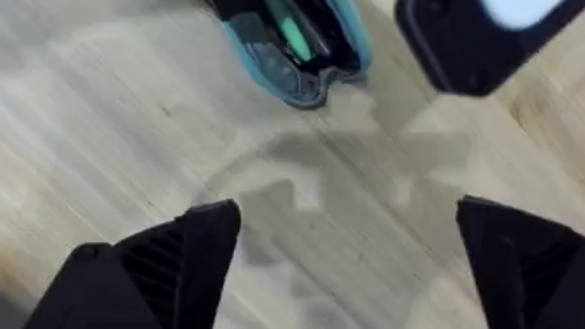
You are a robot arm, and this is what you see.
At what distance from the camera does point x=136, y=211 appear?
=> 0.409 m
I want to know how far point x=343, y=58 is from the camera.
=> 0.353 m
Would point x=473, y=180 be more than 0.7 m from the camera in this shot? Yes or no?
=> no
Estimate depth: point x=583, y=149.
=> 0.407 m
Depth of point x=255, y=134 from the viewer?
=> 0.404 m
